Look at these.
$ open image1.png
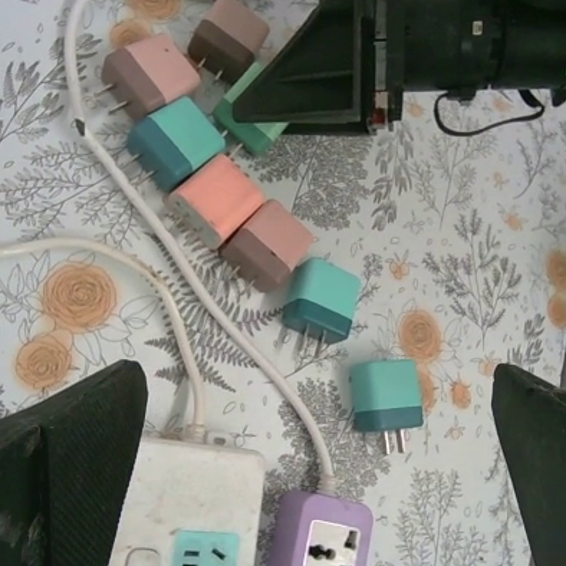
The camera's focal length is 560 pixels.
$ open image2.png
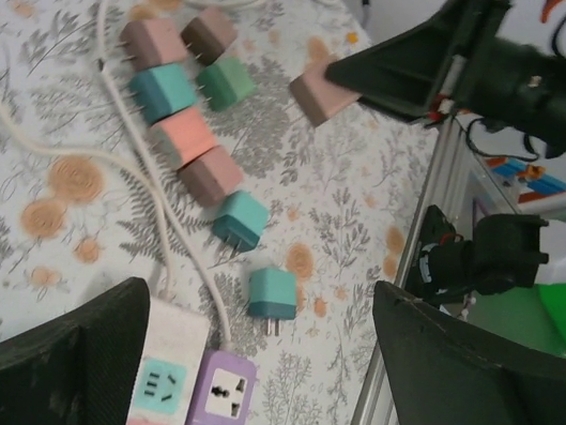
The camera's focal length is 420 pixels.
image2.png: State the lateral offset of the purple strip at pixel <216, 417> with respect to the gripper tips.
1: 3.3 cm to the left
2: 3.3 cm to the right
1: 3.3 cm to the left
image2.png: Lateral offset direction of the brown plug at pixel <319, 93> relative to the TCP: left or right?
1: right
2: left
1: right
